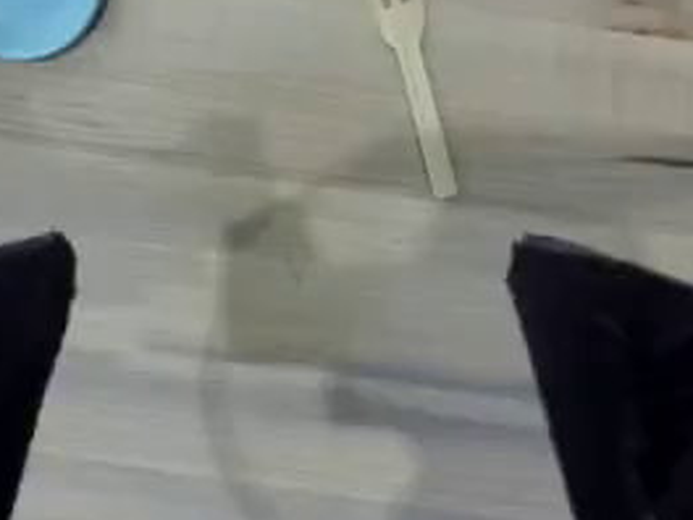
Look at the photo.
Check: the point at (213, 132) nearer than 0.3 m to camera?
No
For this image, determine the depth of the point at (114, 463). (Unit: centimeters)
46.5 cm
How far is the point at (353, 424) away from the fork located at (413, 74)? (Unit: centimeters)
17.0 cm
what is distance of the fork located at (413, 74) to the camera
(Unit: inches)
17.9 in
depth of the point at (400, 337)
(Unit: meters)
0.469 m
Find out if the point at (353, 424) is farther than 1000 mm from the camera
No
